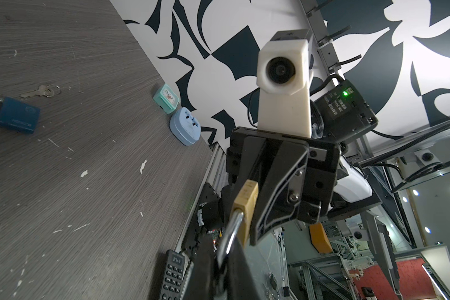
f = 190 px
If the end effector should aim straight at the blue padlock at column 17, row 117, what in-plane move is needed? Round it. left 25cm and up 1cm
What's the depth to the blue padlock at column 17, row 117? Round it. 24cm
